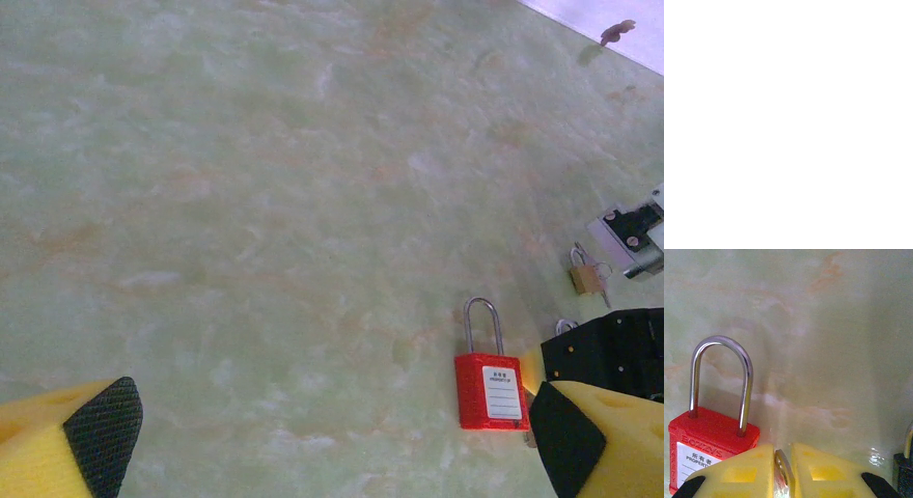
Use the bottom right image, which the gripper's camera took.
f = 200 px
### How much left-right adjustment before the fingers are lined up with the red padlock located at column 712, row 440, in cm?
left 3.0

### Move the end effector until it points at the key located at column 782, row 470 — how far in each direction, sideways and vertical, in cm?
left 0.0 / down 1.1

